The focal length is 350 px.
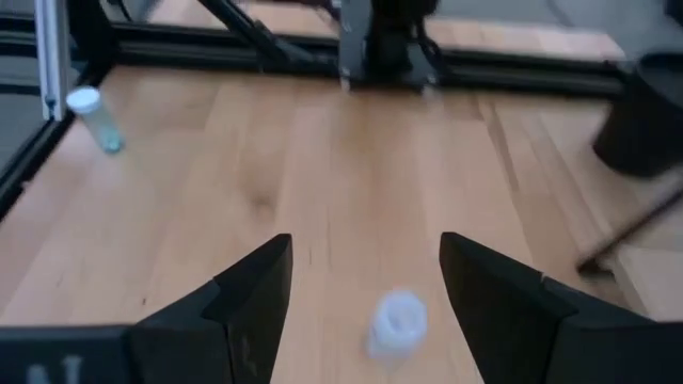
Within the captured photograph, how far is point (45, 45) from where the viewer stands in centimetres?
35.4

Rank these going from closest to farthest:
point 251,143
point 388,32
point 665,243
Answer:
point 665,243 < point 251,143 < point 388,32

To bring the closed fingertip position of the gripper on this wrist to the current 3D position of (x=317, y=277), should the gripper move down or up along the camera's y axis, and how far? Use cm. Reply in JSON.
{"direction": "down", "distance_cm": 5.5}

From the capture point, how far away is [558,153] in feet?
1.319

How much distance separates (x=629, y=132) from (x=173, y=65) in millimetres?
538

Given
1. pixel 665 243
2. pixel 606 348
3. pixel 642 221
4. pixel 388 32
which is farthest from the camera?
pixel 388 32

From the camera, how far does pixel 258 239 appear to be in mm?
308

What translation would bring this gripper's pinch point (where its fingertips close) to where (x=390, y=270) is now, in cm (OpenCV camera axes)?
(3.1, 5.1, 18.9)

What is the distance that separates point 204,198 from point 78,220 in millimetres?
109

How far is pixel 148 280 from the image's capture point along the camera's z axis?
27.9 centimetres

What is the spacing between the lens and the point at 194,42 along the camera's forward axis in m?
0.467

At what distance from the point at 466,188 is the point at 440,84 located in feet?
0.550

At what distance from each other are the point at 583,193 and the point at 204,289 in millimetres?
413

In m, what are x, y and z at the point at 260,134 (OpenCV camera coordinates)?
(-0.090, -0.061, 0.387)

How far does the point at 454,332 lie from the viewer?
27.0cm

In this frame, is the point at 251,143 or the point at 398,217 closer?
the point at 398,217

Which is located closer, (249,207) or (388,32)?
(249,207)

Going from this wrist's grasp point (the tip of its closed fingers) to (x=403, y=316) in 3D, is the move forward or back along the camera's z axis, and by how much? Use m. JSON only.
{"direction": "forward", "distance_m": 0.106}

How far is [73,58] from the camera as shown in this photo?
416 mm

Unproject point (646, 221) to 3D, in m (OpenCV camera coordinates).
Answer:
(0.220, 0.023, 0.247)

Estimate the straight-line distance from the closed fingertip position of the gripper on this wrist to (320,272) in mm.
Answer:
193

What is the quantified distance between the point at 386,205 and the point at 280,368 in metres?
0.171

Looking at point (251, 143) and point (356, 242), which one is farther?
point (251, 143)

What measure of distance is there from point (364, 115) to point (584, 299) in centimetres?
37.0

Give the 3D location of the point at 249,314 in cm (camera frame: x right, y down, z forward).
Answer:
(-1.7, 2.3, 6.5)

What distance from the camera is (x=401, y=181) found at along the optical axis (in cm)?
36.0

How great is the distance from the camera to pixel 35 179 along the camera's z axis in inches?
13.03
